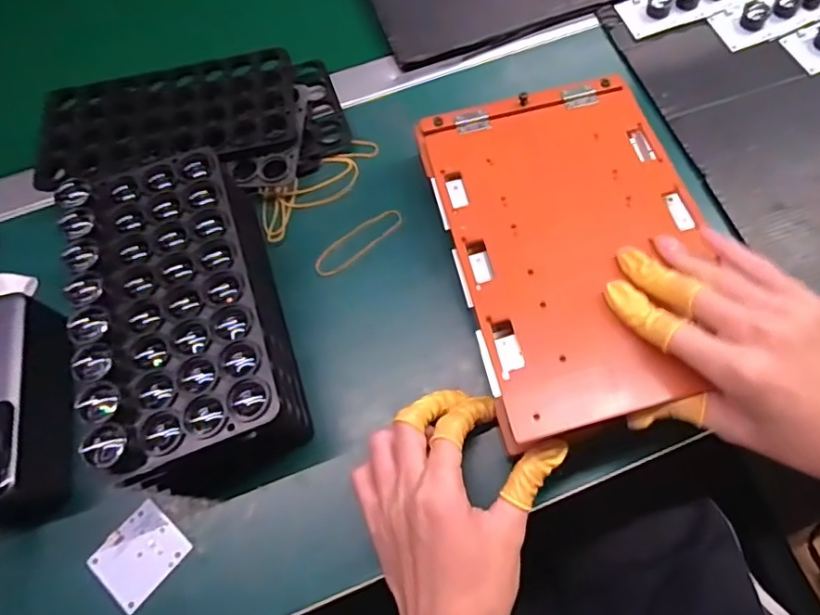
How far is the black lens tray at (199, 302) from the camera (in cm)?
35.4
